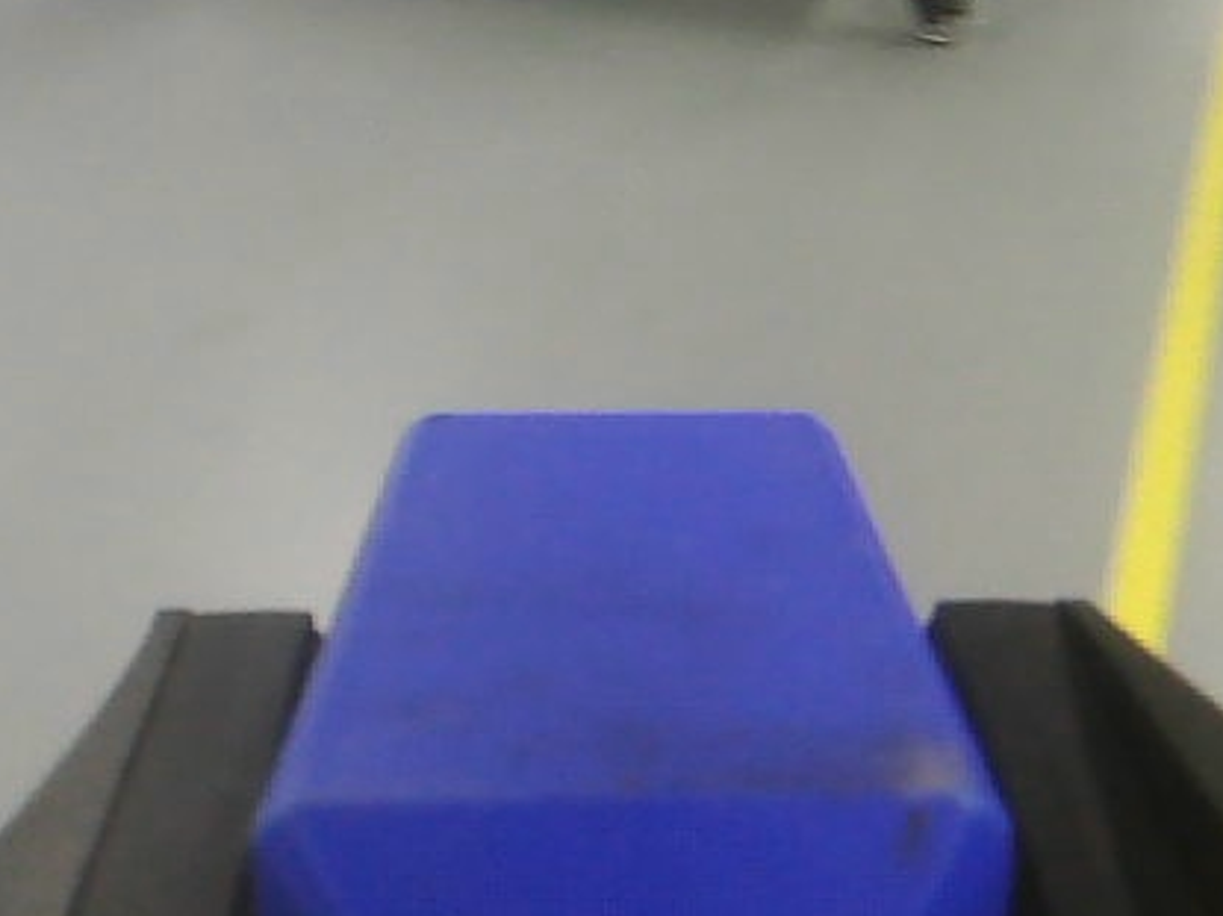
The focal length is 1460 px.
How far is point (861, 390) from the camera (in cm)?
173.6
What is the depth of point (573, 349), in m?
1.798
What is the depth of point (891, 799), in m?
0.084
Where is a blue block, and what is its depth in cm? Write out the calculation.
Location: (635, 784)
Opposite edges: (290, 739), (973, 739)
Size in pixels = 973 - 290 = 683 px
True size ~ 4.2 cm
Depth = focal length * true size / size in pixels = 1460 * 4.2 / 683 = 9.0 cm
